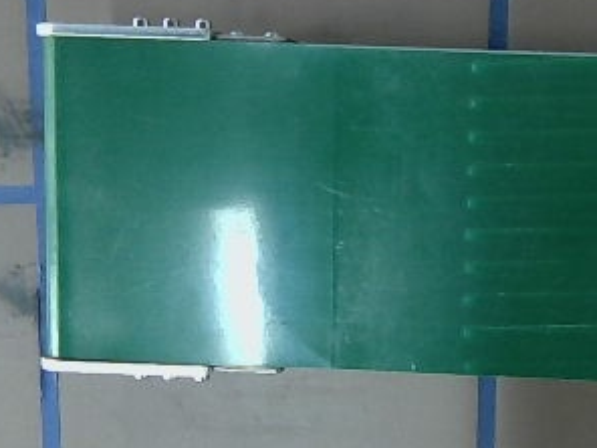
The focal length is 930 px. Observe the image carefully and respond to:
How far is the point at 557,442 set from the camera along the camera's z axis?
490 mm

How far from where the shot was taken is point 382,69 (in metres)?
0.421

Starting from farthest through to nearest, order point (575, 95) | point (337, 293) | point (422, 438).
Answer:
point (422, 438)
point (337, 293)
point (575, 95)

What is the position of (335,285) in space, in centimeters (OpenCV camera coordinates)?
(1.7, 2.9, 43.4)

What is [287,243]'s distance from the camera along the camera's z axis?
0.436 meters

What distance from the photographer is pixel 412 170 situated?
1.389 feet

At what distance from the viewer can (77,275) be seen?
0.454 meters

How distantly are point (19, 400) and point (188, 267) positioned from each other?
6.35 inches

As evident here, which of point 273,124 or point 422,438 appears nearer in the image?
point 273,124

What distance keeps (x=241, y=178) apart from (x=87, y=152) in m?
0.072

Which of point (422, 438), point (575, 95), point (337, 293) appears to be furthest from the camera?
point (422, 438)

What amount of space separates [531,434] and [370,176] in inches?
7.00

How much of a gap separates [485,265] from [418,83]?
0.088 m

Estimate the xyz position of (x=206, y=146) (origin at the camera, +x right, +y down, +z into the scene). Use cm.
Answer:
(-4.1, -3.5, 43.9)

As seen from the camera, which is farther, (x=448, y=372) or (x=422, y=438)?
(x=422, y=438)

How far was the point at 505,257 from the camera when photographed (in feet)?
1.374

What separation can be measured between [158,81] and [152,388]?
0.179 metres

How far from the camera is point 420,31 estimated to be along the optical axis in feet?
1.590

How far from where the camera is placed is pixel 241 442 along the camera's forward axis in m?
0.522

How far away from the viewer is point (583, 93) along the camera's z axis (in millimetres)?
407

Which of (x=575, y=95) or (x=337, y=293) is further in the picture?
(x=337, y=293)

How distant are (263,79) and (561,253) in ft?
0.515

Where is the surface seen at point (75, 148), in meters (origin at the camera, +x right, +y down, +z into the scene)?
(-0.101, -0.034, 0.449)
